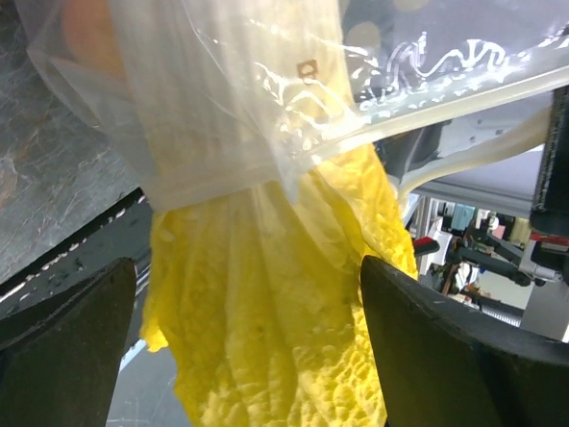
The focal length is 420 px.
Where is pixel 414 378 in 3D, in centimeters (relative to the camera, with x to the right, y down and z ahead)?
(3.1, 3.9, 10.1)

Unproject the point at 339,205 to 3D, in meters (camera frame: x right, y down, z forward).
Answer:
(0.017, -0.003, 0.134)

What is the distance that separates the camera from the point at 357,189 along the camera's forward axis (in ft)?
0.46

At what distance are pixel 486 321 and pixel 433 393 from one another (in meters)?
0.02

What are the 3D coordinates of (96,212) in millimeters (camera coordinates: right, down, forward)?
(-128, -1, 273)

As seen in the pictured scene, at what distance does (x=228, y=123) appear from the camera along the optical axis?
0.11 metres

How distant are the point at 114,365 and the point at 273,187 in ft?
0.23

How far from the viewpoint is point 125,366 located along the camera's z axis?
0.33m

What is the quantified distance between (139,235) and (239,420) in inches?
8.41

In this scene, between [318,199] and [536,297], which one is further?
[536,297]

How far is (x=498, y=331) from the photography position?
8.4 centimetres

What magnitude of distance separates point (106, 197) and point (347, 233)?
0.20 meters

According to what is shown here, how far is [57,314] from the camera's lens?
0.09 m

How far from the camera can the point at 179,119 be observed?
0.11 metres

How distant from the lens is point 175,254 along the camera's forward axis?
13.0cm

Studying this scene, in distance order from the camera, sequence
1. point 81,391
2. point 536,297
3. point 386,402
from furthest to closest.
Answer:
1. point 536,297
2. point 386,402
3. point 81,391

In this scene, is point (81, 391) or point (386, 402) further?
point (386, 402)

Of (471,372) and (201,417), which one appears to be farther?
(201,417)

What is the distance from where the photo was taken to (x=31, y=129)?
0.721 feet

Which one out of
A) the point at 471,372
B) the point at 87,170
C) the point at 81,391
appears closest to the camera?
the point at 471,372

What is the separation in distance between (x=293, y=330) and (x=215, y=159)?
5.6cm

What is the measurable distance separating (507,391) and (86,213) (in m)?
0.26

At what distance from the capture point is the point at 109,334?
11.5 centimetres
